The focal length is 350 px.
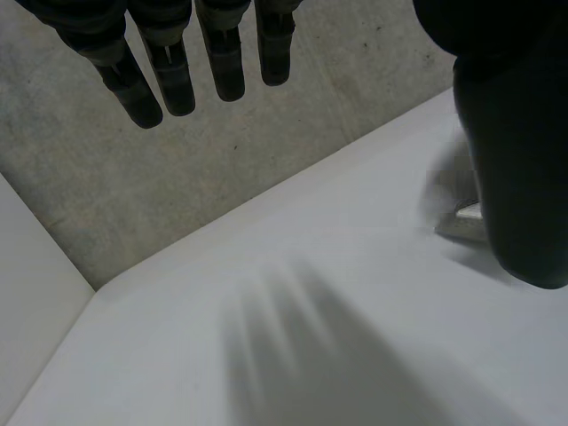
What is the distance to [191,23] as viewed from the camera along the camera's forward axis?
0.58 m

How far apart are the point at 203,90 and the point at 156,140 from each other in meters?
0.12

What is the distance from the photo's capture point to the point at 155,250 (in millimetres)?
657

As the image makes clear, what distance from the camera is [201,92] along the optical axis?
2.019ft

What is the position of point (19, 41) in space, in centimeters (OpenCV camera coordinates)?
(-39.7, -26.1, 51.7)

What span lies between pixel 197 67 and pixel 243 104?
10.1 centimetres

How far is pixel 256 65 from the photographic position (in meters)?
0.63

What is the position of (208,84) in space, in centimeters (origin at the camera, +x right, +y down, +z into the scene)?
(-13.6, -23.3, 61.5)

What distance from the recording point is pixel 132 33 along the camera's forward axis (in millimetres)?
557

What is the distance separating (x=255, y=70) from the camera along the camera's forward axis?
635 mm

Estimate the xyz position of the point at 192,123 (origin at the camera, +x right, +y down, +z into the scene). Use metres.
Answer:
(-0.166, -0.165, 0.623)

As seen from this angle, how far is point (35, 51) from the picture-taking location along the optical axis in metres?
0.53

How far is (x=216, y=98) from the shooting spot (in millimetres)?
626

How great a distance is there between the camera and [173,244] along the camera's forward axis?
639 mm
